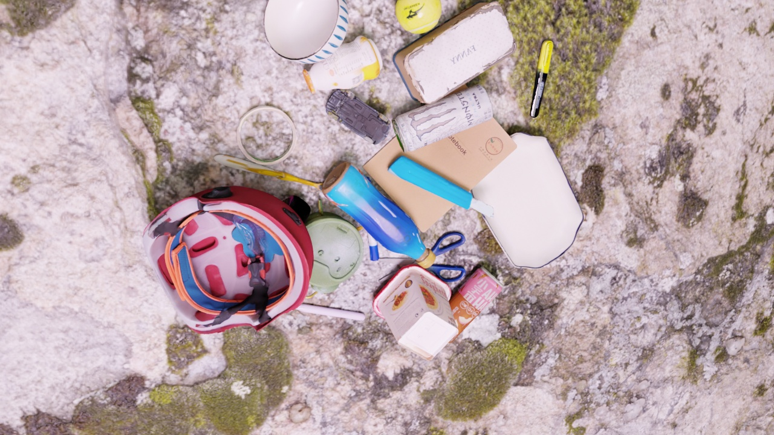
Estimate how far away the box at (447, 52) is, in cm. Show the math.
Edge pixels: (403, 81), (506, 18)
True size parallel to the image plane ≈ 18.1 cm
Apparent size = sqrt((506 - 403)^2 + (81 - 18)^2) = 121 px
Focal length ≈ 550 px
Distance = focal length * true size / apparent size = 550 * 18.1 / 121 = 82.3 cm
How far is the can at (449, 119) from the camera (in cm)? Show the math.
Edge pixels: (397, 137), (490, 99)
True size parallel to the image plane ≈ 15.2 cm
Apparent size = sqrt((490 - 397)^2 + (137 - 99)^2) = 100 px
Distance = focal length * true size / apparent size = 550 * 15.2 / 100 = 83.6 cm
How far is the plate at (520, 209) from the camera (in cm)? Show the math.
Edge pixels: (511, 135), (568, 248)
True size parallel to the image plane ≈ 22.3 cm
Apparent size = sqrt((568 - 511)^2 + (248 - 135)^2) = 127 px
Distance = focal length * true size / apparent size = 550 * 22.3 / 127 = 96.6 cm
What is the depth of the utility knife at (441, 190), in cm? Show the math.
Edge pixels: (392, 162), (493, 212)
True size parallel to the image plane ≈ 17.9 cm
Apparent size = sqrt((493 - 392)^2 + (212 - 162)^2) = 113 px
Distance = focal length * true size / apparent size = 550 * 17.9 / 113 = 87.1 cm
